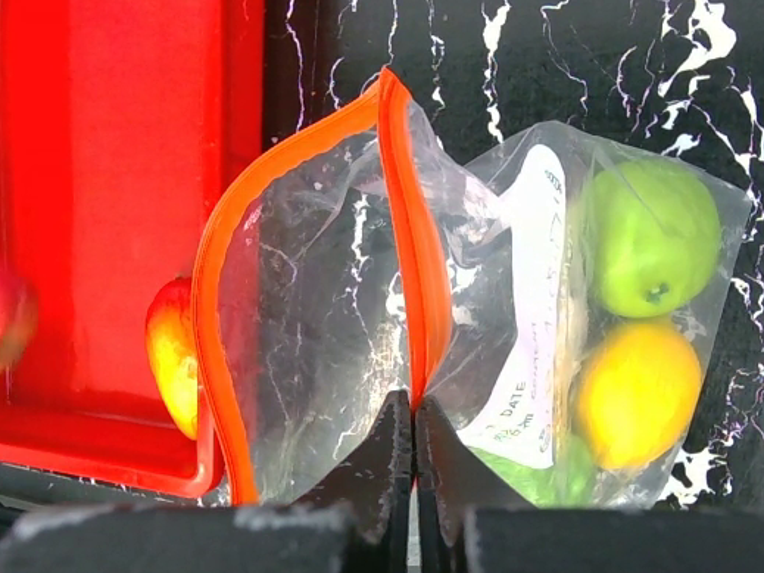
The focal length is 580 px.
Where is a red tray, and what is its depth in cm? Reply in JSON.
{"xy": [93, 89], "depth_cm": 46.1}
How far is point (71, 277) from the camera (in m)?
0.48
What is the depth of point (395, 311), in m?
0.40
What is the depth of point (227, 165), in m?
0.35
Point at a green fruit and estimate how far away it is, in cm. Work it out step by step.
Position in the image: (655, 236)
Edges: (593, 245), (720, 228)
Span in pixels = √((720 - 593)² + (245 - 228)²) = 128 px
Physical span ≈ 7.2 cm
Depth = focal length · physical span / span in pixels = 580 · 7.2 / 128 = 32.6 cm
